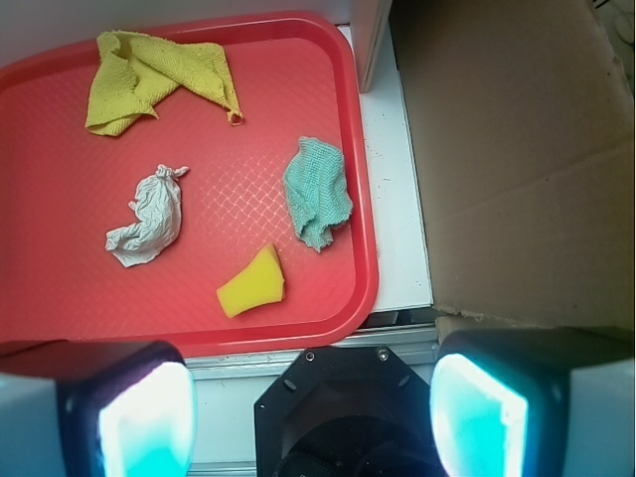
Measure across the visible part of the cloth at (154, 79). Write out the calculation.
Physical size ≈ 12.2 cm
Edge pixels: (91, 86), (230, 72)
Size in the image = sqrt((230 - 91)^2 + (86 - 72)^2) = 140 px
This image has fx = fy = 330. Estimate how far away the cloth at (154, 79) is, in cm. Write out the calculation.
Depth = focal length * physical size / size in the image = 330 * 12.2 / 140 = 28.8 cm
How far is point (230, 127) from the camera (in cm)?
28.7
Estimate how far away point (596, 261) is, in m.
0.12
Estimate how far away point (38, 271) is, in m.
0.28
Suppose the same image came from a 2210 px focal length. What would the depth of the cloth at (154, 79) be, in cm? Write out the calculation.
Depth = focal length * physical size / size in the image = 2210 * 12.2 / 140 = 192.6 cm
